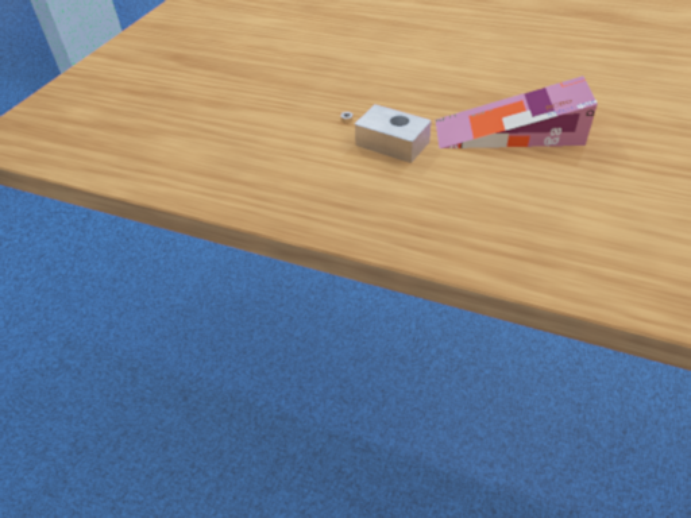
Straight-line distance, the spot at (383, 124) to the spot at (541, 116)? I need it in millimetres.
around 163mm
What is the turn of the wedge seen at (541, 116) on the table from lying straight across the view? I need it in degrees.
around 2 degrees
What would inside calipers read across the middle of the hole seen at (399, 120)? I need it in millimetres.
around 22mm
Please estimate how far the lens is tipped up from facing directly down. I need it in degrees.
around 44 degrees
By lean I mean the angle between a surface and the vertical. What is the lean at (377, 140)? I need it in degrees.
around 0 degrees
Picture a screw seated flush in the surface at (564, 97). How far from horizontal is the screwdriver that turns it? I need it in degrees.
around 72 degrees
